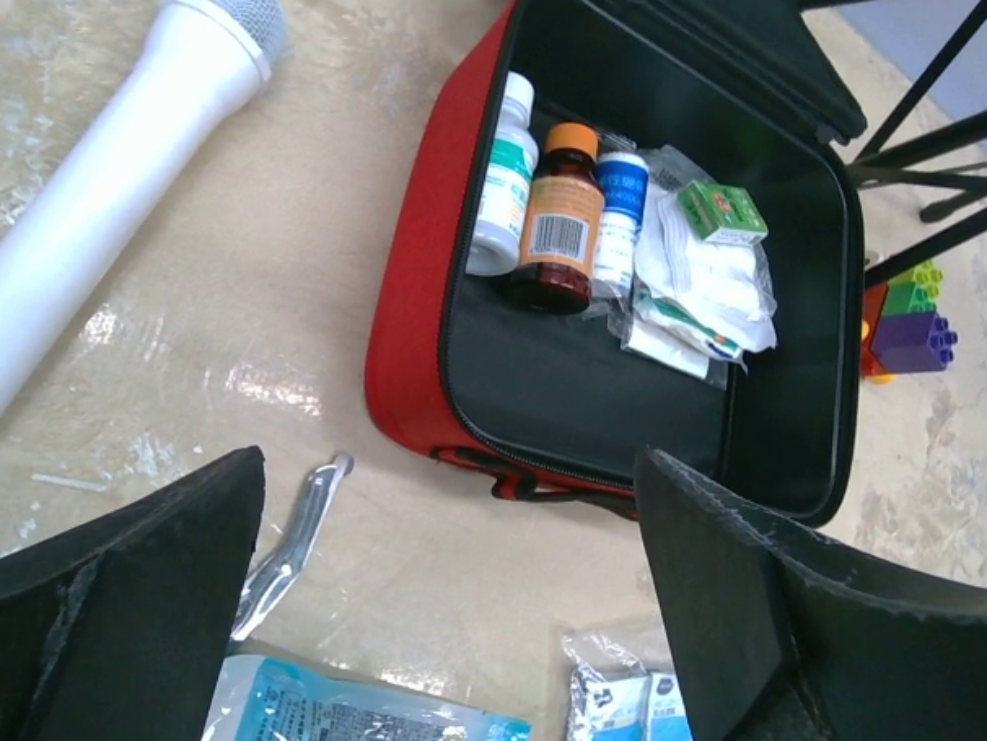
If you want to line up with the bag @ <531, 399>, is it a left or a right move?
right

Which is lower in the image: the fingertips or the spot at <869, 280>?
the fingertips

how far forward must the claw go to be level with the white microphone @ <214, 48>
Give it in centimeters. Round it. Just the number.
18

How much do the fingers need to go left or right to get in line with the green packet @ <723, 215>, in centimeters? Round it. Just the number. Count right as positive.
15

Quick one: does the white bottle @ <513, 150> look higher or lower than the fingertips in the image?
higher

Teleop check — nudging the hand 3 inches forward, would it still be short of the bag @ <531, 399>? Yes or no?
yes

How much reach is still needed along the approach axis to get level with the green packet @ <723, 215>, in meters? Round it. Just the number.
0.22

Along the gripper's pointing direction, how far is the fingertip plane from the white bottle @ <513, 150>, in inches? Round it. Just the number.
8

